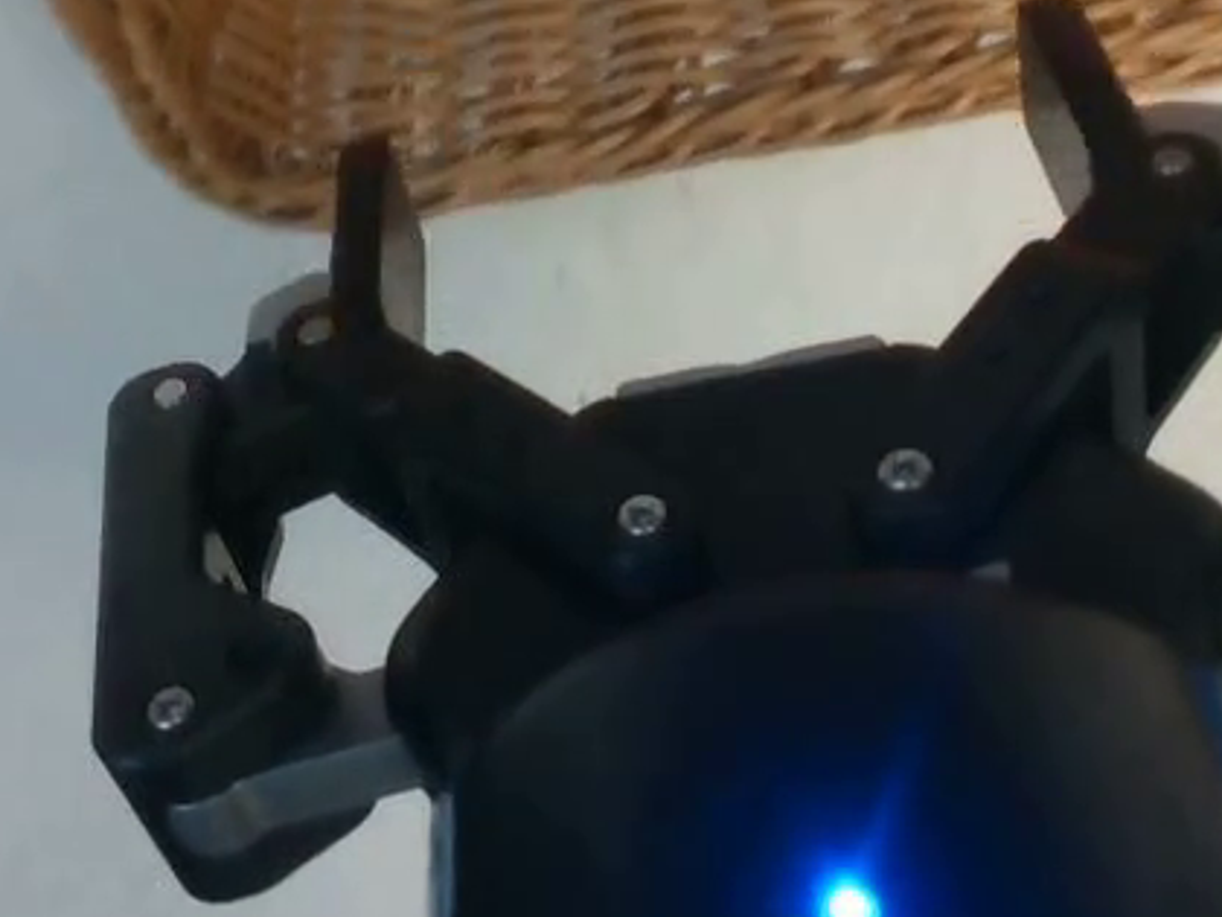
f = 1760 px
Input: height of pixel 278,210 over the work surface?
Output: It's 6.0 centimetres up.
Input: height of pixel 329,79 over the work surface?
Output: It's 3.8 centimetres up.
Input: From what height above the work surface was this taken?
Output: It's 31.9 centimetres up.
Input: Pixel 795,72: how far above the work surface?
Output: It's 5.4 centimetres up.
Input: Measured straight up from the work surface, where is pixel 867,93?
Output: Its height is 6.1 centimetres.
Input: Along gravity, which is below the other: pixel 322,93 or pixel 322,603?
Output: It's pixel 322,603.
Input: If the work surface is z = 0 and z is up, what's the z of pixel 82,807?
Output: It's 0.0 centimetres up.
